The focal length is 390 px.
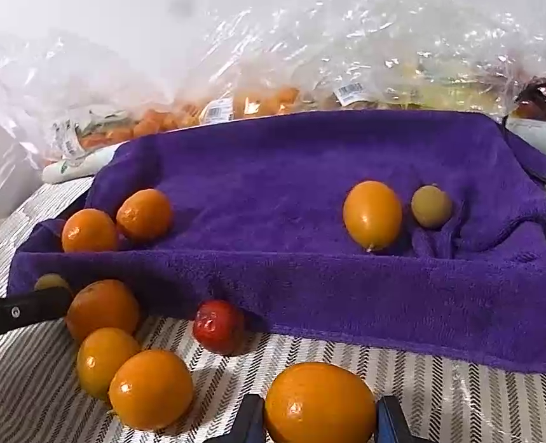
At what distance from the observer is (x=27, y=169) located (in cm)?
60.0

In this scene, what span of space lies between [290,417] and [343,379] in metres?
0.019

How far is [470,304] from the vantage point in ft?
0.439

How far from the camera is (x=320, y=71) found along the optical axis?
0.411 meters

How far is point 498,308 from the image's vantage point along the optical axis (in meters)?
0.129

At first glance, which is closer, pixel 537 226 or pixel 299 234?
pixel 537 226

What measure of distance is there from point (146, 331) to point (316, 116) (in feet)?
0.745

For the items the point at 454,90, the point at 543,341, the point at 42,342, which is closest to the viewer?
the point at 543,341

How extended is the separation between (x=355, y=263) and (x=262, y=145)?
0.225 metres

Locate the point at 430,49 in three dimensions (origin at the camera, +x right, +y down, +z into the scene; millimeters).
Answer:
(147, -180, 342)

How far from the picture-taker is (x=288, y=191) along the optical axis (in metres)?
0.283

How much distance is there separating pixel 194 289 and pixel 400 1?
366 millimetres

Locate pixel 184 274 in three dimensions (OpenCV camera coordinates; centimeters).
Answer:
(-4.3, 2.4, 18.5)

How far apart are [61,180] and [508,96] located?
0.542 metres

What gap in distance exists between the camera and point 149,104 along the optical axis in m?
0.532

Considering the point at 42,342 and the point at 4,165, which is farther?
the point at 4,165

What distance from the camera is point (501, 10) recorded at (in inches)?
11.96

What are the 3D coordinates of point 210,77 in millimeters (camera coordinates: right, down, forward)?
(-82, -188, 477)

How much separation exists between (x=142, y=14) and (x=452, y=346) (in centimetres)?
56.4

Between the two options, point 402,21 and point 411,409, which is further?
point 402,21

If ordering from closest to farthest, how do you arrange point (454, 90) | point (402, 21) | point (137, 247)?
point (137, 247), point (454, 90), point (402, 21)

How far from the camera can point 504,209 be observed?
0.553ft

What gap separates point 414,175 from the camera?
0.876ft
